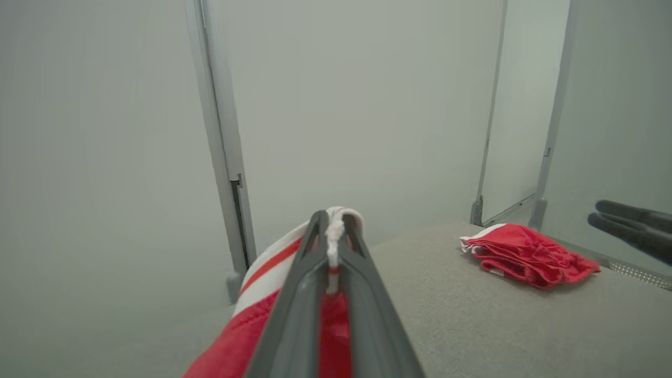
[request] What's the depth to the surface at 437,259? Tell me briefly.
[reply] Close to 19.4 inches.
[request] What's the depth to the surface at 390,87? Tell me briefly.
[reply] Close to 26.7 inches.
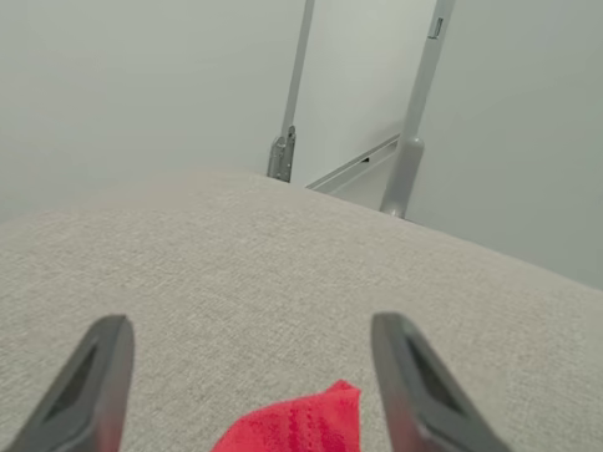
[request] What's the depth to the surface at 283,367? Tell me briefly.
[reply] Close to 10.7 inches.
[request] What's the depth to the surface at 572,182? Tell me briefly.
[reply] Close to 35.8 inches.
